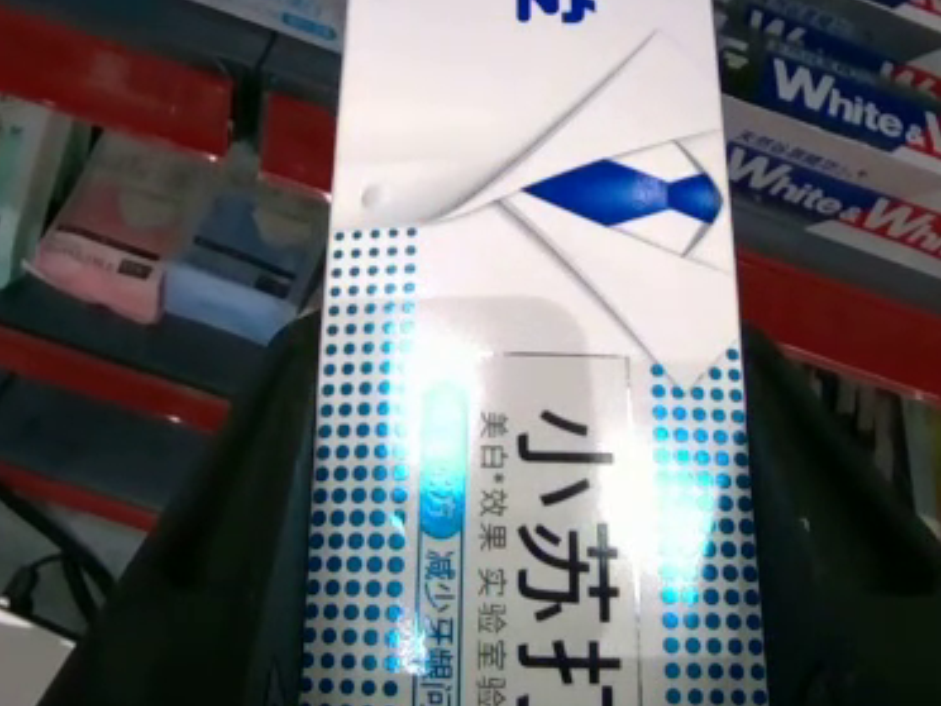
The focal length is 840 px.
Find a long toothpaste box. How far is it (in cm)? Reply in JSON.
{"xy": [497, 411], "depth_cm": 10.4}
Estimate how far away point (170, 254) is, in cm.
73.4
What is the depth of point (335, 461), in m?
0.103
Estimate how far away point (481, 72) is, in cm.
11.6
